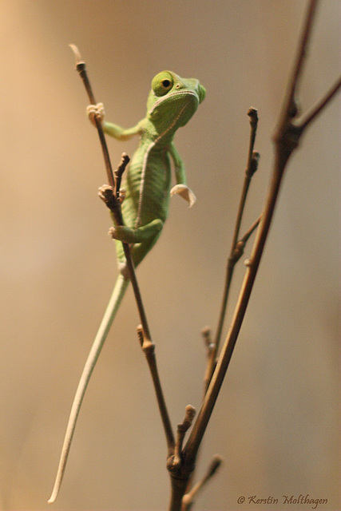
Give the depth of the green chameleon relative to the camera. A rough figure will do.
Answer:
about 114 millimetres
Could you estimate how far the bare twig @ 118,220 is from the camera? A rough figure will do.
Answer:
about 103 millimetres
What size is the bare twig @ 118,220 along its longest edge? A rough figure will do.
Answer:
about 71 millimetres
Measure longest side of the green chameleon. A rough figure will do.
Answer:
about 84 millimetres
